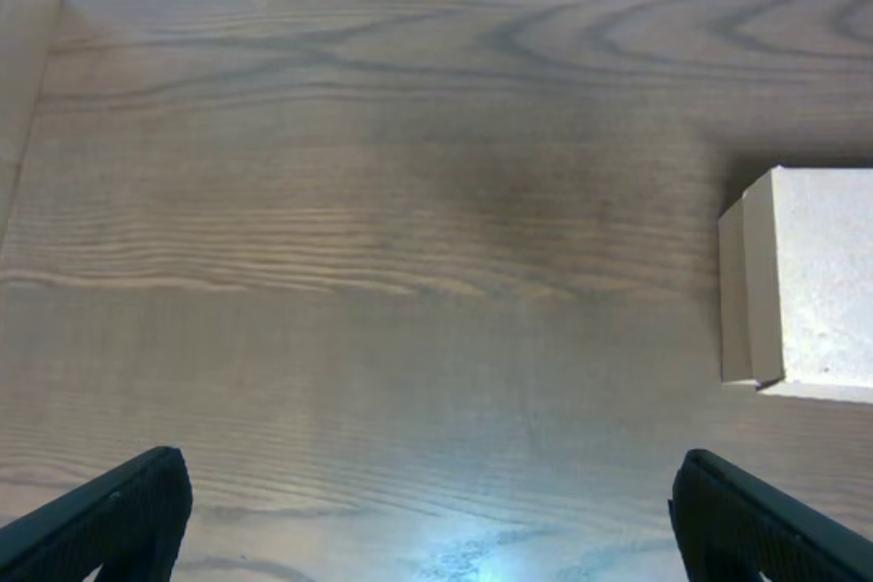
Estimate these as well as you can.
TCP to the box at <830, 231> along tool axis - 0.231 metres
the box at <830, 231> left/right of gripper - right
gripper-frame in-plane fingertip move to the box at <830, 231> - right by 0.247 metres and down by 0.035 metres
